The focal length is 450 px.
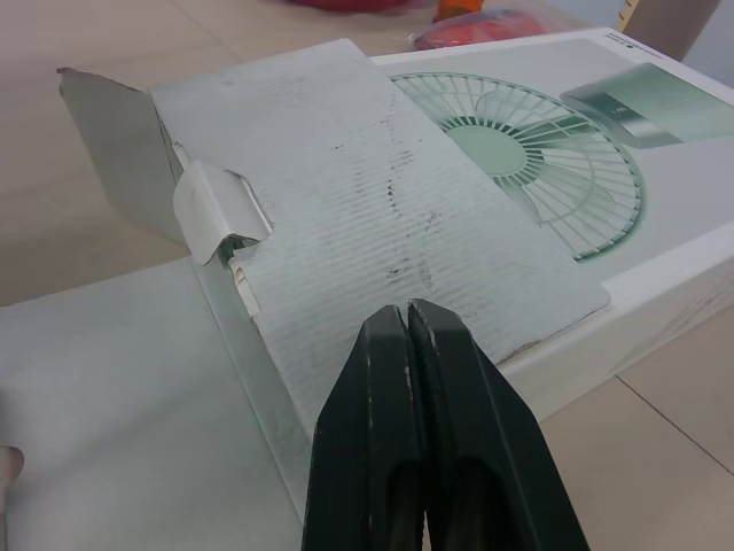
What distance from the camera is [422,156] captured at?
13.8cm

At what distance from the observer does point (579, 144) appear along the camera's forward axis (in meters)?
0.157

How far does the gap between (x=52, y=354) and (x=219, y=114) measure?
10.1 cm

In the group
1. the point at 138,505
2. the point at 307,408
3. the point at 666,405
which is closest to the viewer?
the point at 307,408

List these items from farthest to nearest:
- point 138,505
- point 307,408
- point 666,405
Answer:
point 666,405 → point 138,505 → point 307,408

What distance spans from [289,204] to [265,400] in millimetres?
70

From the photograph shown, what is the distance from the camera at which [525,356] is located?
10.2 cm

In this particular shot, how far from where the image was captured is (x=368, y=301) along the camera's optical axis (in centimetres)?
10.6

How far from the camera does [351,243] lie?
116 millimetres

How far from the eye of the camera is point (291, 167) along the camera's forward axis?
130 millimetres

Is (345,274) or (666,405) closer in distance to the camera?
(345,274)

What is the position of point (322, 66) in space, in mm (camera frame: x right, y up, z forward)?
(-17, 79, 166)

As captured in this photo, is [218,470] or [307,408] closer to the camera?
[307,408]

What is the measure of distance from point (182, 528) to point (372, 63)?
16.7 centimetres

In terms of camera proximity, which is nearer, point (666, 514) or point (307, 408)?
point (307, 408)

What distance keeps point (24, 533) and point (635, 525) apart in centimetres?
17.7

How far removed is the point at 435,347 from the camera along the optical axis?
0.074 meters

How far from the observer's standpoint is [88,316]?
0.549 feet

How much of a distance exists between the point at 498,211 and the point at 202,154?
0.089 meters

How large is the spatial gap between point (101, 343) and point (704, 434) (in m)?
0.225

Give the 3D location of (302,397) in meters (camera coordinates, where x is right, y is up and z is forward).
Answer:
(-0.013, -0.024, 0.089)

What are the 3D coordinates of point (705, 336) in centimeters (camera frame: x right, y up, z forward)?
(15.3, -2.6, 20.1)

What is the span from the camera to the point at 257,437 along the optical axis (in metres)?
0.143
